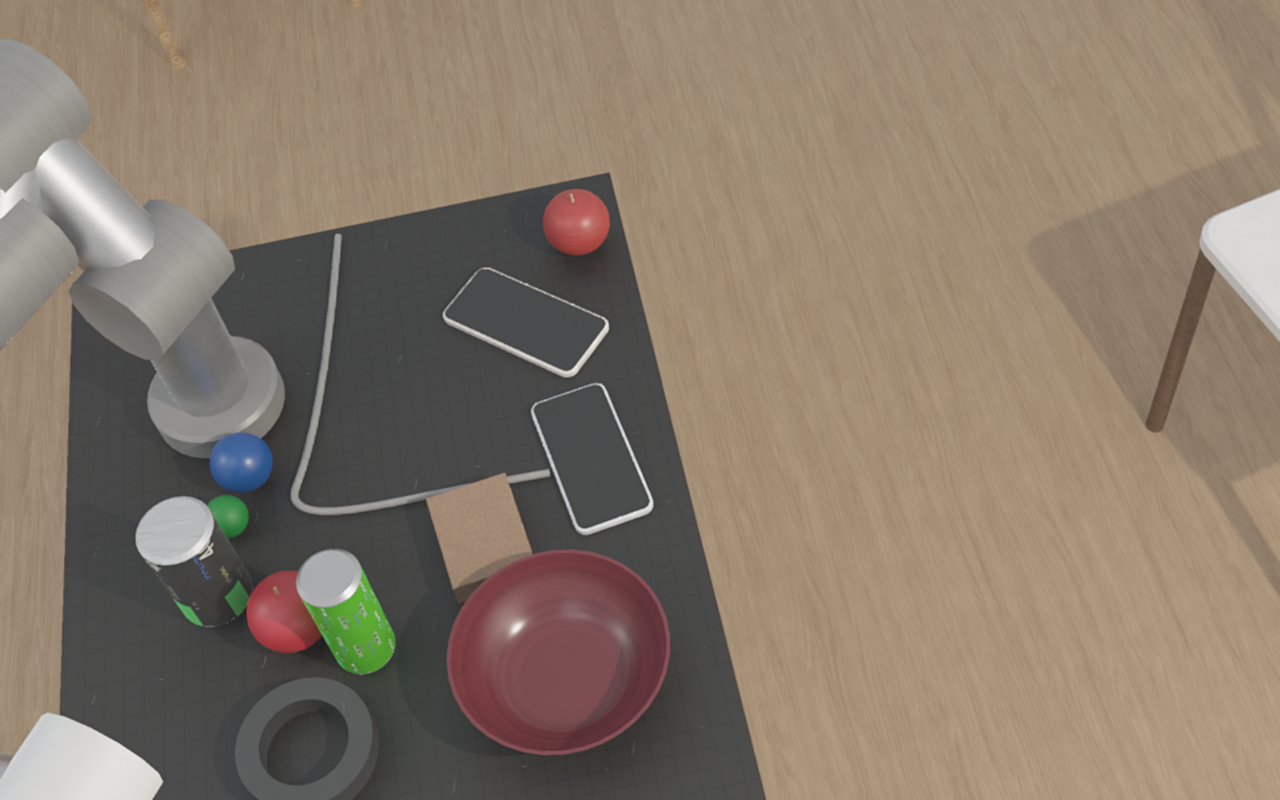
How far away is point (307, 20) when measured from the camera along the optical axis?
3185 millimetres

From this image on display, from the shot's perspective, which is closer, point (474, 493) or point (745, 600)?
point (474, 493)

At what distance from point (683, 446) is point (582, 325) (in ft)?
3.239

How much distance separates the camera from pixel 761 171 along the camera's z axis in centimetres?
283.1

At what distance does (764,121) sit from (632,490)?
5.308ft

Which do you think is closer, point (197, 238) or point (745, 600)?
point (197, 238)

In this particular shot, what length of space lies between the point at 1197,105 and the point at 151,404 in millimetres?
2066

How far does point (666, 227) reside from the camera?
109.21 inches

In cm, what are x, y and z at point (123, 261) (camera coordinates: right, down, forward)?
(-43.8, -11.7, 131.8)

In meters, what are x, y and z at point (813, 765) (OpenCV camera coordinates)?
(0.243, 0.512, 2.177)

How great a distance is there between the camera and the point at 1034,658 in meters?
2.239

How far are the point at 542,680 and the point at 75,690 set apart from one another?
0.415 metres

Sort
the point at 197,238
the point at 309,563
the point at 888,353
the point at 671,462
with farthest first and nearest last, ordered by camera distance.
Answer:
1. the point at 888,353
2. the point at 671,462
3. the point at 197,238
4. the point at 309,563

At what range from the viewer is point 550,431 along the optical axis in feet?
4.809

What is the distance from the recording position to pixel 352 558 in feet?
4.136

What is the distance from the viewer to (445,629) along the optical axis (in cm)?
136.5

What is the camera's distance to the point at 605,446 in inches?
57.11
